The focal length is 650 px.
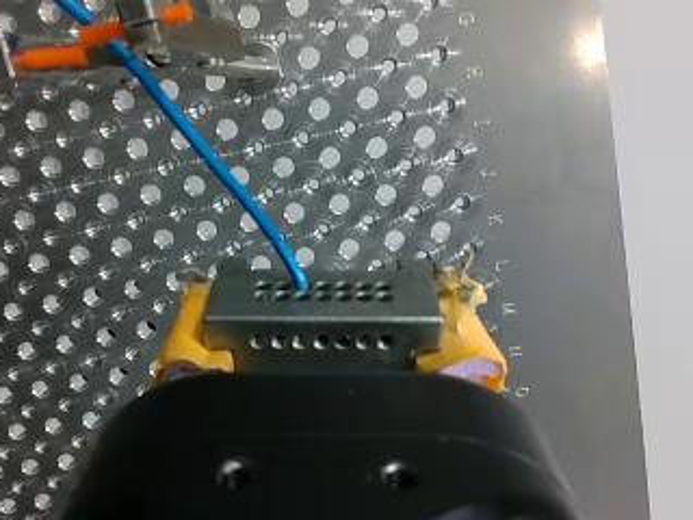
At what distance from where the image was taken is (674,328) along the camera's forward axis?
29.3 centimetres

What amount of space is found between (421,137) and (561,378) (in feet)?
0.405

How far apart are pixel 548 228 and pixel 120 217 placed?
184 millimetres

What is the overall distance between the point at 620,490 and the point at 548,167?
0.154m

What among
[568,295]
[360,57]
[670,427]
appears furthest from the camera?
[670,427]

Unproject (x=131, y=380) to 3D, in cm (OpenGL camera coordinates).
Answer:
(-10.2, -5.7, -30.4)

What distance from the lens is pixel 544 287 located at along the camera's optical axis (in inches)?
11.04

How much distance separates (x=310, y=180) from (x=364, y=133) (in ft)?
0.099

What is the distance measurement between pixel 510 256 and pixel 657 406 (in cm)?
10.3

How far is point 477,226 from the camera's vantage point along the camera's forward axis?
275 mm

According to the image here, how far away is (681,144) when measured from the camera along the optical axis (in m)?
0.274

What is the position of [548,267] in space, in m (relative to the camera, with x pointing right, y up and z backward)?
(0.085, -0.003, -0.278)

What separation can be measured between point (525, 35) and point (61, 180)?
0.201 meters

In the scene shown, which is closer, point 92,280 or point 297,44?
point 297,44

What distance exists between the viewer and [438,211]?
0.899 feet

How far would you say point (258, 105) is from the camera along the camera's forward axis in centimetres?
26.7

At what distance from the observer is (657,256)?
0.935 feet

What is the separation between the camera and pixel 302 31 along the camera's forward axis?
0.847ft

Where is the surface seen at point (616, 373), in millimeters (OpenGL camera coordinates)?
(118, -50, -289)

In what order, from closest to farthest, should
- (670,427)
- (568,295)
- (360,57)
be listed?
(360,57) → (568,295) → (670,427)

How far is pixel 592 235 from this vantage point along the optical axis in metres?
0.273

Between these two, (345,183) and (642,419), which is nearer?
(345,183)

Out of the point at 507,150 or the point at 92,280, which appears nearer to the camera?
the point at 507,150
